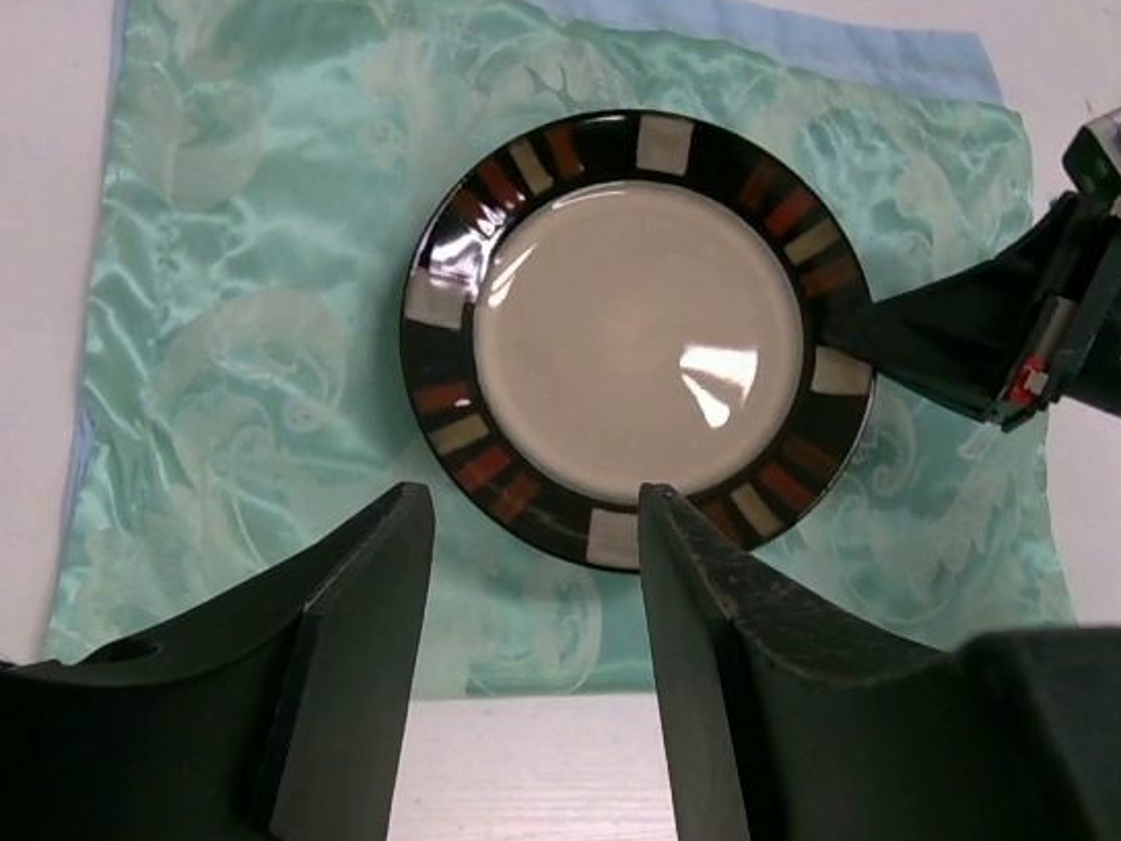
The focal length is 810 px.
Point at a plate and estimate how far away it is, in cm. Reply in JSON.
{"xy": [627, 283], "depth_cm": 41.1}
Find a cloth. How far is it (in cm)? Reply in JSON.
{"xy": [306, 97], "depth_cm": 40.5}
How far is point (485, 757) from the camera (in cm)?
39.3
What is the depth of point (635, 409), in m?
0.405
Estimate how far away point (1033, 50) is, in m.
0.559
